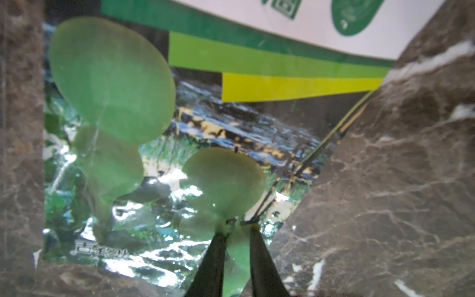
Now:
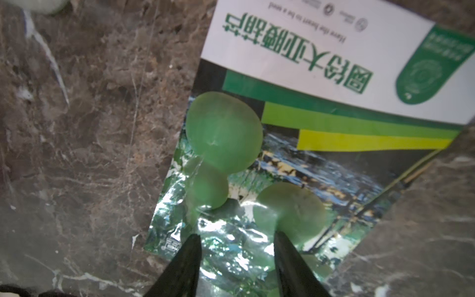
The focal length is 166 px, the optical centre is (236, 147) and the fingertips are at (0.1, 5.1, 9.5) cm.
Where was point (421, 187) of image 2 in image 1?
[352, 167]
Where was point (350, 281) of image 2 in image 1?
[291, 262]
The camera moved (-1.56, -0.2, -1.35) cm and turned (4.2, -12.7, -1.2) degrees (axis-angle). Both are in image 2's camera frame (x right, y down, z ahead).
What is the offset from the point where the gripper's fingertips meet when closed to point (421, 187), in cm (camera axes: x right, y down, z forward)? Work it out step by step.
Match in image 1: (352, 167)
Lens distortion: small
Without the rotation = (352, 167) rotated by (-4.2, 12.7, 1.2) degrees = (420, 189)
Parallax in y = 189 − 187 = 2 px, too small to triangulate
Depth by eye ≈ 7.9 cm
Right of the camera = (x − centre x) × depth / focal length = (421 − 236) × 7.9 / 166 = 8.8 cm
Down from the camera = (y − centre y) × depth / focal length = (187 − 147) × 7.9 / 166 = 1.9 cm
Offset = (right, down, depth) − fingertips = (8.8, 1.9, 7.9) − (0.1, 5.1, 9.5) = (8.7, -3.2, -1.6) cm
Would closing now pinch that exact spot? no
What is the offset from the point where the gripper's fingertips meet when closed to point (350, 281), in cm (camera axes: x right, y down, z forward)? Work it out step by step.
Match in image 1: (291, 262)
Lens distortion: small
Without the rotation = (291, 262) rotated by (-4.2, 12.7, 1.2) degrees = (338, 297)
Parallax in y = 297 − 281 = 16 px
Pixels from centre = 297 − 147 = 150 px
Depth = (focal length × move down − pixels from centre × move ahead) / parallax = (166 × (-0.2) − 150 × (-1.35)) / 16 = (-33.2 − (-202.5)) / 16 = 169.3 / 16 = 10.6 cm
Right of the camera ≈ 7.3 cm
Down from the camera ≈ 8.0 cm
Offset = (right, down, depth) − fingertips = (7.3, 8.0, 10.6) − (0.1, 5.1, 9.5) = (7.2, 2.9, 1.1) cm
Would closing now pinch that exact spot? no
